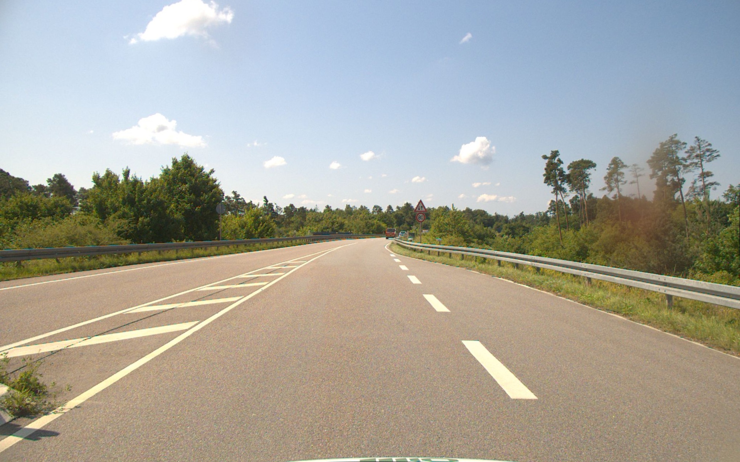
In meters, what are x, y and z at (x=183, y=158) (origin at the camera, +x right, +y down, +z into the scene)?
(-13.56, -4.60, 43.74)

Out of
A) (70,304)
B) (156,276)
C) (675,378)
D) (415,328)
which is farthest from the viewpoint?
(156,276)

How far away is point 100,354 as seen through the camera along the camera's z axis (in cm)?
750

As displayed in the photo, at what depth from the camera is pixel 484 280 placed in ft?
62.3

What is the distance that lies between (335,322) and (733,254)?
3674cm

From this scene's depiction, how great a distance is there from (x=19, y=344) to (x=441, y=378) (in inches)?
215

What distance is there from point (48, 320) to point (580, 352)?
26.7 ft

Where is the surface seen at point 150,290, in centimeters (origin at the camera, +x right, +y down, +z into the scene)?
(-536, 143, 1478)

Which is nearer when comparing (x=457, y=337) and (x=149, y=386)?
(x=149, y=386)

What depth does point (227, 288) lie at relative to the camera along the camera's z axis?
15.6 metres

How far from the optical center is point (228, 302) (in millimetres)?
12585

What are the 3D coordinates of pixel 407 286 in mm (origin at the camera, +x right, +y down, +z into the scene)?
(852, 1510, 16741)

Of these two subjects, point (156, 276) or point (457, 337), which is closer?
point (457, 337)

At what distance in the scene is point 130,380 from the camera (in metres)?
6.15

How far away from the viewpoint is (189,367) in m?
6.74

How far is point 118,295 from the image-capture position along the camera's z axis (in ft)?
44.4

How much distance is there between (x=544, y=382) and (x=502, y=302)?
6988 millimetres

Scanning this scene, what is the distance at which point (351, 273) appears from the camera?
2088 centimetres

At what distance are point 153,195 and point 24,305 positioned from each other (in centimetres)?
2939

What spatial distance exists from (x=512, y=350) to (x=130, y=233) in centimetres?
3405

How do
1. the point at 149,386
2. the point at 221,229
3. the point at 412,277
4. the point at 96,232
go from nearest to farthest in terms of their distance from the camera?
the point at 149,386
the point at 412,277
the point at 96,232
the point at 221,229

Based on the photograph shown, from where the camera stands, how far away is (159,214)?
3850 centimetres

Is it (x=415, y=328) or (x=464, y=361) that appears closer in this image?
(x=464, y=361)
